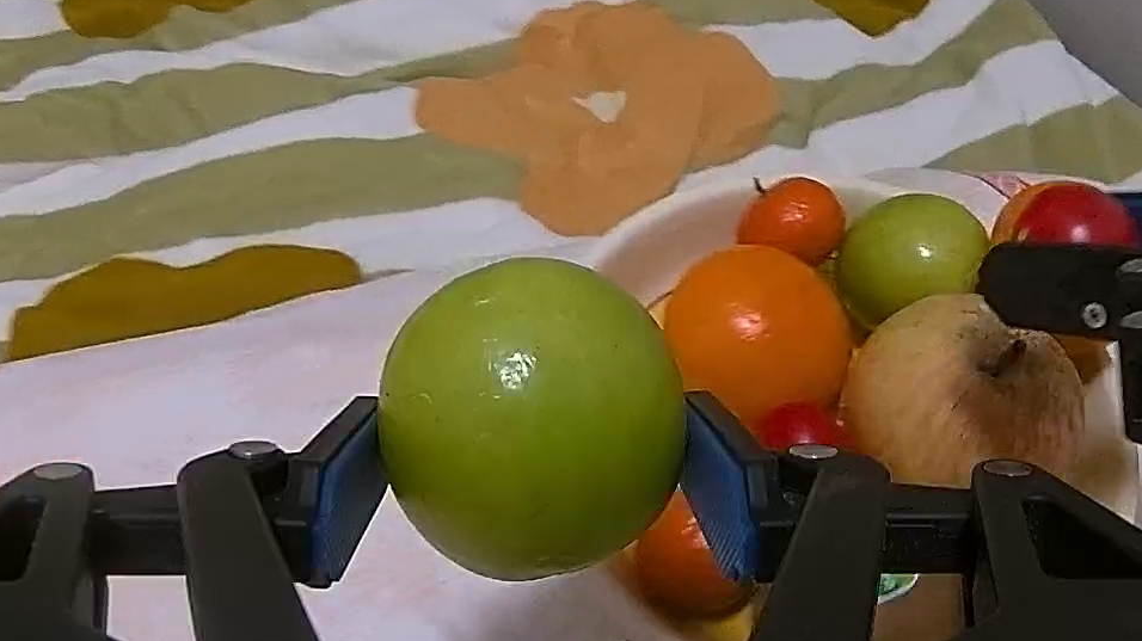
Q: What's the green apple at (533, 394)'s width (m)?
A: 0.047 metres.
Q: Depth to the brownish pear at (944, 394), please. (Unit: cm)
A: 21.6 centimetres.
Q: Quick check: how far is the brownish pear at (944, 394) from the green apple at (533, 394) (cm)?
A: 14.5 centimetres.
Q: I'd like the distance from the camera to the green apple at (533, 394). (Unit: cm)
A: 12.3 centimetres.
